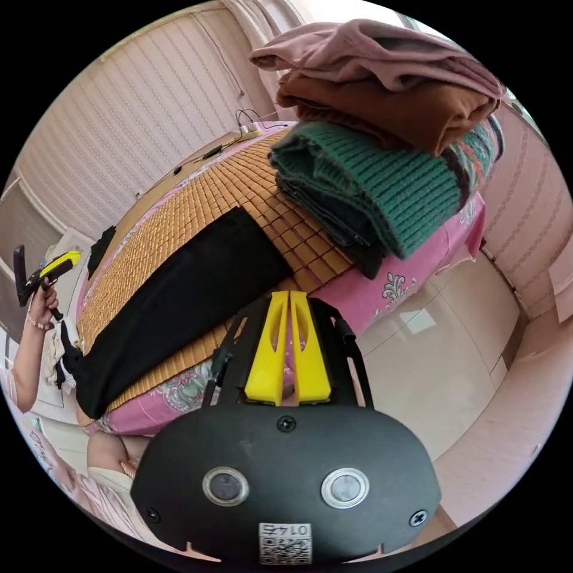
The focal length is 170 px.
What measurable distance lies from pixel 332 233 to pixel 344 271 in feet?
0.192

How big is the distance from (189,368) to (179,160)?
2.374m

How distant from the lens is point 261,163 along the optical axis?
1.670 ft

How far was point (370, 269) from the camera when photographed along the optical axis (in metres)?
0.206

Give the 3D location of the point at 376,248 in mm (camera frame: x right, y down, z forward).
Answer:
(119, -58, 204)

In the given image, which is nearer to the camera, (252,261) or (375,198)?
(375,198)

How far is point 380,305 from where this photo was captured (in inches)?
9.73

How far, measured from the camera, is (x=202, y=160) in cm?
97.0

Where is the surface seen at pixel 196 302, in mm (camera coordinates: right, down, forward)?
(-172, 20, 285)

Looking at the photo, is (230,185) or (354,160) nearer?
(354,160)

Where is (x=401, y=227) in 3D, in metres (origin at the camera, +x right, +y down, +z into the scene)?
(0.115, -0.066, 0.140)

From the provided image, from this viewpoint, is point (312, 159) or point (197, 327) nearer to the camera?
point (312, 159)

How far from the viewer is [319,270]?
254 millimetres

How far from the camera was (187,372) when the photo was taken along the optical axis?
0.252 m

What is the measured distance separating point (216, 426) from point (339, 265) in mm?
241

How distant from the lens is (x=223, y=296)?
0.899 feet

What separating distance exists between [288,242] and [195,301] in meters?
0.205

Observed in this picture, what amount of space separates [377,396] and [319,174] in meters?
0.839

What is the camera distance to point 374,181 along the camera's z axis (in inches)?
4.95

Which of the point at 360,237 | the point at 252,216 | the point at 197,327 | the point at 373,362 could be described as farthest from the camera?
the point at 373,362

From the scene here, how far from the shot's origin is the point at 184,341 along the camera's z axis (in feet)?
0.877

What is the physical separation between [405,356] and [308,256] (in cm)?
73.0

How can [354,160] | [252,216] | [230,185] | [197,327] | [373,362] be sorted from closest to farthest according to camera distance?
1. [354,160]
2. [197,327]
3. [252,216]
4. [230,185]
5. [373,362]
